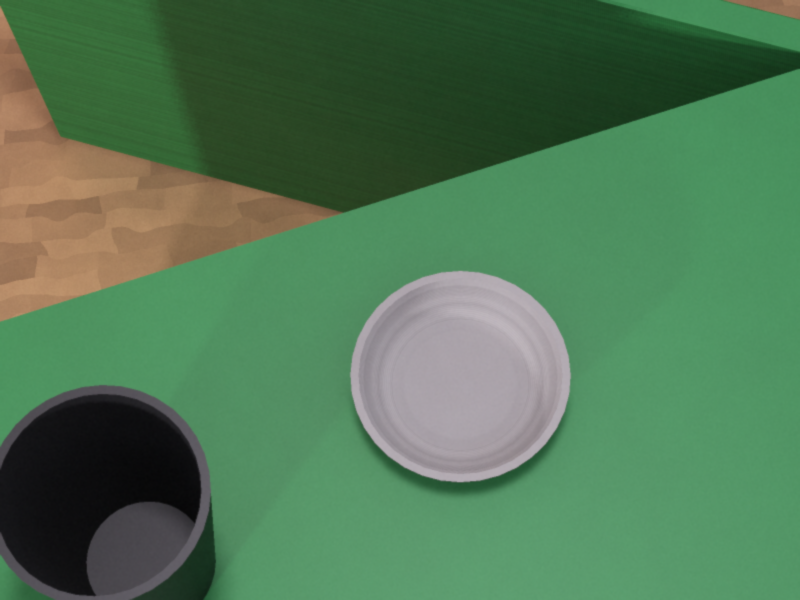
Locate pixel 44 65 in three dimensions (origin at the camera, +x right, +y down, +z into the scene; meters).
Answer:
(-0.188, -0.124, 1.067)

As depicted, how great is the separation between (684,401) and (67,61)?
1.424ft

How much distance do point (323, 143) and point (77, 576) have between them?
382 mm

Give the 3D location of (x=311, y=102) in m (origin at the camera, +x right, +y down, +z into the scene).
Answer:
(-0.044, -0.099, 1.008)

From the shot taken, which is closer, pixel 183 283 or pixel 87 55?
pixel 183 283

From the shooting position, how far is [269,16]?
0.928m

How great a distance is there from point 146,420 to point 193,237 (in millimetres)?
483

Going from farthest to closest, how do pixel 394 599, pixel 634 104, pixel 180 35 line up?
pixel 180 35 → pixel 634 104 → pixel 394 599

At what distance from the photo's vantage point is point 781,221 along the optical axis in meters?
0.787

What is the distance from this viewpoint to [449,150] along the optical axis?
3.328ft

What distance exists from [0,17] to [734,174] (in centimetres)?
55.6

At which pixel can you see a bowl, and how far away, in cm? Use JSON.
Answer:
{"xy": [460, 376], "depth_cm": 76.6}

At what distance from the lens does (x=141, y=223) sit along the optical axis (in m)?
1.149

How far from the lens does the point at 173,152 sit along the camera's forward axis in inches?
44.66

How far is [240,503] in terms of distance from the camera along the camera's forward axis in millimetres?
757

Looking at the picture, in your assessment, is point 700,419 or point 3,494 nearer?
point 3,494

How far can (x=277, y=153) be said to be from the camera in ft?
3.571

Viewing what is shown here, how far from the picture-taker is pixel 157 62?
101.8cm
